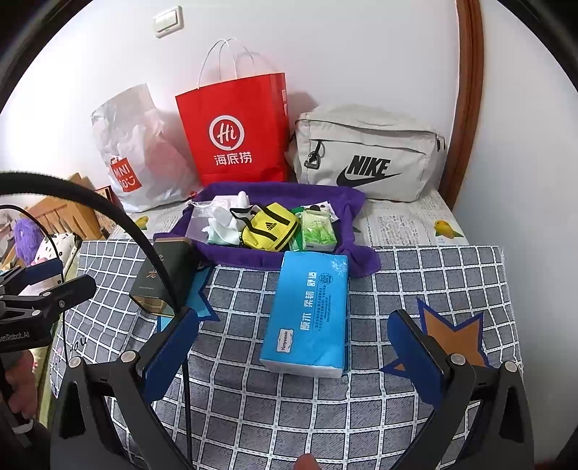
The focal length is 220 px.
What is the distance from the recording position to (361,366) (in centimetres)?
23.6

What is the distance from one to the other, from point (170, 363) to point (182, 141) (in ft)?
2.210

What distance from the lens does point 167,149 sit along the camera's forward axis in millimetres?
449

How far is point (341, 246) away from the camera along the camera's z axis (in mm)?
343

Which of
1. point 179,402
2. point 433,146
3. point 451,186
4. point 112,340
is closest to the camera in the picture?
point 179,402

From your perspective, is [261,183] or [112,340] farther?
[261,183]

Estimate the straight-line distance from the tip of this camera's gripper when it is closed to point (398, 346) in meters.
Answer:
0.064

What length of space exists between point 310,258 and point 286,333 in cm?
10.8

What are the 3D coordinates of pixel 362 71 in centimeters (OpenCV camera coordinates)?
(17.4, -43.9, 41.2)

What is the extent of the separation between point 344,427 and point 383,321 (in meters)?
0.153

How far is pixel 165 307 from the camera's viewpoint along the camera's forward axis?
28.0 cm

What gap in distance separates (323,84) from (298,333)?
555mm

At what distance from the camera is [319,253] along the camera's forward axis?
0.299m

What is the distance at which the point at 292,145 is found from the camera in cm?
48.7

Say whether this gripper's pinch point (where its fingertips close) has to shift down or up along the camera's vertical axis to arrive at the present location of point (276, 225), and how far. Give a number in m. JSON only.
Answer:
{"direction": "up", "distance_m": 0.073}

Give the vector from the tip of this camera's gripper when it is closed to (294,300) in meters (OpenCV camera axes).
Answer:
(0.001, 0.026, 0.123)

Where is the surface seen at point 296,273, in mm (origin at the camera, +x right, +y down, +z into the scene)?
(3, 35, 281)

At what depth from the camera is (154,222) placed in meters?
0.484

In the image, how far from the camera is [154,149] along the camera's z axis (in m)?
0.410

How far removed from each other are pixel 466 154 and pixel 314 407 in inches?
28.10

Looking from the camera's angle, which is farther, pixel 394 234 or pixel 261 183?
pixel 261 183

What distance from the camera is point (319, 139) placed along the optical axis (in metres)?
0.429

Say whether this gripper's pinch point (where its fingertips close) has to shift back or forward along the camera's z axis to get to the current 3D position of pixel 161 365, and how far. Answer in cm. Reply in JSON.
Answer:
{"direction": "back", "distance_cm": 6.3}

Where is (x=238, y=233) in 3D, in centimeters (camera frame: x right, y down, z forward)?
(-9.5, -2.2, 37.7)

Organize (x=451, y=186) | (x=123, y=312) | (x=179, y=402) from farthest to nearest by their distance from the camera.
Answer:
(x=451, y=186)
(x=123, y=312)
(x=179, y=402)

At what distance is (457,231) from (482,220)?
0.182 meters
